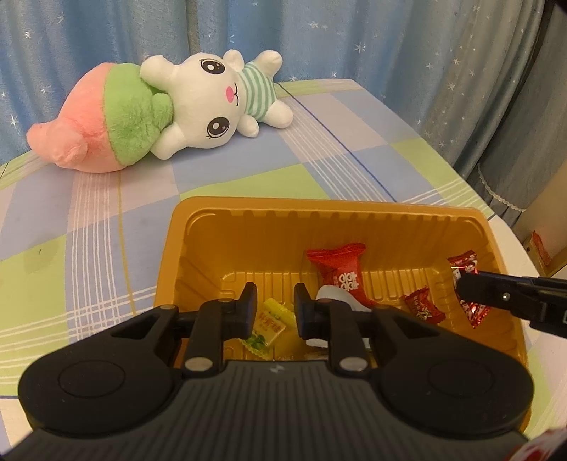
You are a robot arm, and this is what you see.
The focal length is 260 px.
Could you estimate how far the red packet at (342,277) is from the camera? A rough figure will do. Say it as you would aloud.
nineteen centimetres

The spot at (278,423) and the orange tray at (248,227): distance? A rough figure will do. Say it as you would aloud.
fifteen centimetres

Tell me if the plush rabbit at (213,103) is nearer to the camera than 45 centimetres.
yes

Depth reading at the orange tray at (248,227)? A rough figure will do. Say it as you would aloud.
nineteen centimetres

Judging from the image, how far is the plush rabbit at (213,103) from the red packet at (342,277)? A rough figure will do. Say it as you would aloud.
twenty-three centimetres

